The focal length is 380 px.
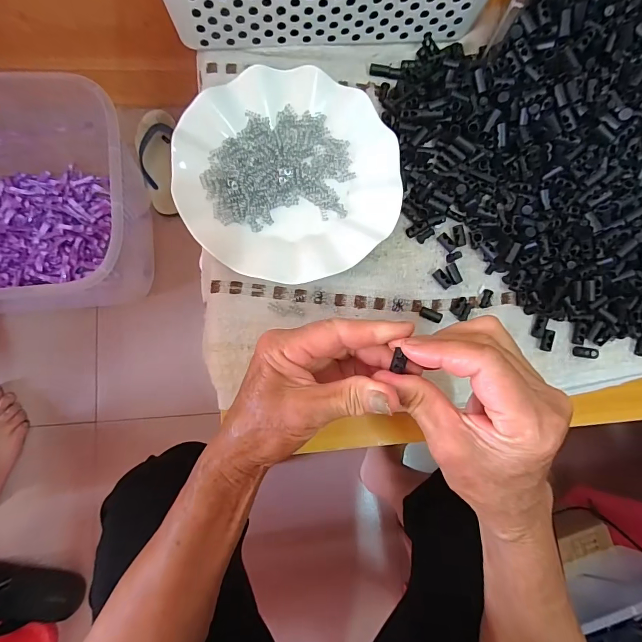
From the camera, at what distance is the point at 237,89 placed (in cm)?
32.2

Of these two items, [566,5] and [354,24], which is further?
[354,24]

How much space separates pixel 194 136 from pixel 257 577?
75.8 cm

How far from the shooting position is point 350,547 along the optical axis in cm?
76.7

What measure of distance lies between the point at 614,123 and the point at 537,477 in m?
0.289

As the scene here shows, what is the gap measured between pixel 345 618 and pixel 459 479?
72.8cm

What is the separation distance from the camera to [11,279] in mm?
729

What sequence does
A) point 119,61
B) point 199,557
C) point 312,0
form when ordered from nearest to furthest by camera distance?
1. point 199,557
2. point 312,0
3. point 119,61

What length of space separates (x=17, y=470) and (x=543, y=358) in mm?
896

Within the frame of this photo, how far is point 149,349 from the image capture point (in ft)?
2.660

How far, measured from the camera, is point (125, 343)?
2.583 feet

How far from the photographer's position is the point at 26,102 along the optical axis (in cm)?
77.7

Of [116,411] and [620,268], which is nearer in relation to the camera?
[620,268]

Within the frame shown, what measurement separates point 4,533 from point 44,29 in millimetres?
975

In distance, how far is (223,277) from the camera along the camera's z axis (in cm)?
31.6

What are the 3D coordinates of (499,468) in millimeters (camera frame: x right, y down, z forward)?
(96, 79, 203)

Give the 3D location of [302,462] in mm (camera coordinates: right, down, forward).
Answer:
(-37, 281, 751)

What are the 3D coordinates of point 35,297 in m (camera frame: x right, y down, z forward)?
(-0.563, -0.046, 0.744)

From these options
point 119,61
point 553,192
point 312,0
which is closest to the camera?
point 312,0

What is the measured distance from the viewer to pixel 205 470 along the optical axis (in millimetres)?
249

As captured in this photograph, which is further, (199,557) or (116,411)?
(116,411)

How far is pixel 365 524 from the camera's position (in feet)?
2.512

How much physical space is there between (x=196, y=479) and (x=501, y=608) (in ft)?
0.746
